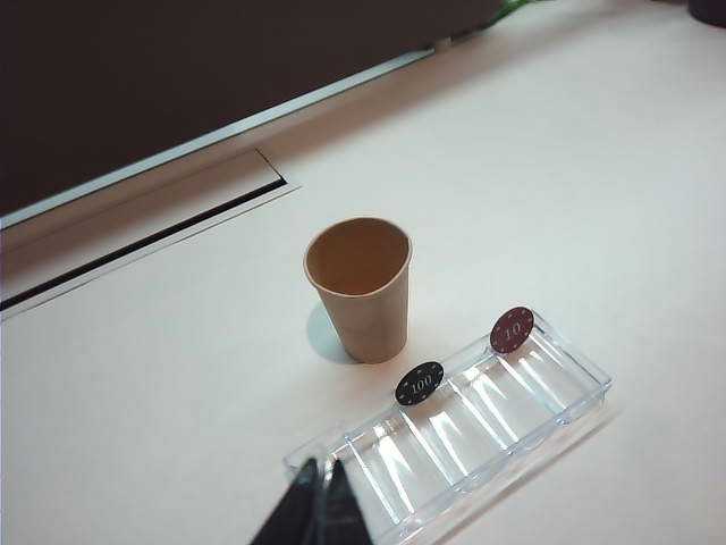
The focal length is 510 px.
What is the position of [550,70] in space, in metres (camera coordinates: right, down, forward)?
(0.230, -0.262, 0.669)

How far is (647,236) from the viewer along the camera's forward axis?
1.469 feet

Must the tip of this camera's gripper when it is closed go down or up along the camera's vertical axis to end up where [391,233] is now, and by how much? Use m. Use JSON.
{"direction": "up", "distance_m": 0.067}

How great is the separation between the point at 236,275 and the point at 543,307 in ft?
0.891

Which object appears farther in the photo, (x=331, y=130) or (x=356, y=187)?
(x=331, y=130)

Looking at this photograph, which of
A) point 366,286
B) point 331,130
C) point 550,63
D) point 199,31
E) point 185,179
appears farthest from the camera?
point 550,63

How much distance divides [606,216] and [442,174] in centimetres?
16.6

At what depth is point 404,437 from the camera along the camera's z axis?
34.8 cm

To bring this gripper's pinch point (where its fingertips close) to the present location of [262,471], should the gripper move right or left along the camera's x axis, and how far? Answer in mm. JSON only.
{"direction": "left", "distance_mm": 64}

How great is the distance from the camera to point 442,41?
29.09 inches

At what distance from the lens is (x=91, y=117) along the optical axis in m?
0.538

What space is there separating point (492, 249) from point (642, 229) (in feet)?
0.429

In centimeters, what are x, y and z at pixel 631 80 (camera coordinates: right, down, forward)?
(31.4, -23.5, 62.9)

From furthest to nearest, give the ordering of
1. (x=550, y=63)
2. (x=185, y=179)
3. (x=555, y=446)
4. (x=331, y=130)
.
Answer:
(x=550, y=63)
(x=331, y=130)
(x=185, y=179)
(x=555, y=446)

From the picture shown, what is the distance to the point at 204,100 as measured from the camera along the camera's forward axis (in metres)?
0.592

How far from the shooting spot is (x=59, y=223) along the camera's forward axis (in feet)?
1.861

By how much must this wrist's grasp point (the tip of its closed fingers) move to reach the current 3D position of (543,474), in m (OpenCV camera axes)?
(0.115, 0.086, 0.226)

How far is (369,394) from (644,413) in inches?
7.26

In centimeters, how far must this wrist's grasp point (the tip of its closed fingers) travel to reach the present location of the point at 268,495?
26.6

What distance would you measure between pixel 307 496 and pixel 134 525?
30.9 cm

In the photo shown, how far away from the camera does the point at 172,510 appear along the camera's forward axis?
33.3 centimetres

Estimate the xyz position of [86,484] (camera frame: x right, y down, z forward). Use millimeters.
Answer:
(-195, 143, 352)

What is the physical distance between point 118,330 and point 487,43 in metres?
0.617

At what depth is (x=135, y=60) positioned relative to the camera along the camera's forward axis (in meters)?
0.527

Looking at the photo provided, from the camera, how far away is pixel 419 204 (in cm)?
51.6

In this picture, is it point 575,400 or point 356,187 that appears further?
point 356,187

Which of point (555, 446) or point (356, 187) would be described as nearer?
point (555, 446)
